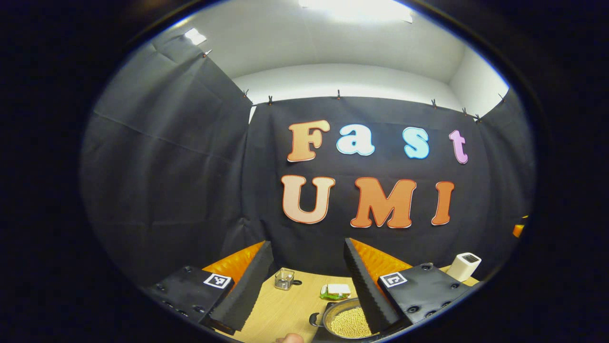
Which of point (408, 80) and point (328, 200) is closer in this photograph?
point (328, 200)

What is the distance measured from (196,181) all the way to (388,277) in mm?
815

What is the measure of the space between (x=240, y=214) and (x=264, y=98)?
126.7 cm

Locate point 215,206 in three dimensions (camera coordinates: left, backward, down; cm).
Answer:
(49.9, -73.1, 21.0)

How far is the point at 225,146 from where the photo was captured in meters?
0.883

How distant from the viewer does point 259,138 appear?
3.770ft

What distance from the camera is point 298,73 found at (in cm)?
229.0

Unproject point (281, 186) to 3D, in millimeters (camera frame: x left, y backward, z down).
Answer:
(148, -987, 97)

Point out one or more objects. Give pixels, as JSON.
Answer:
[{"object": "cooktop", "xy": [319, 336]}, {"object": "steel pot", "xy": [346, 323]}, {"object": "glass holder", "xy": [284, 278]}, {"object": "sandwich plate", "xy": [337, 290]}]

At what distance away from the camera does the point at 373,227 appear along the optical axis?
2.431 feet

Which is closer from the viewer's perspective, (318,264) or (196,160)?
(196,160)

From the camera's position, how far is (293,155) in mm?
1033

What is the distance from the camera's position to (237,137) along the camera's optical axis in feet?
3.412

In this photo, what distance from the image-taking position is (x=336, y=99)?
1.100 m

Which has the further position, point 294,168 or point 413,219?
point 294,168

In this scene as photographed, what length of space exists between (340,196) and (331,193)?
5.7 cm

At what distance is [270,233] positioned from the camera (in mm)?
921

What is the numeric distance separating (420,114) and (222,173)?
1485 millimetres
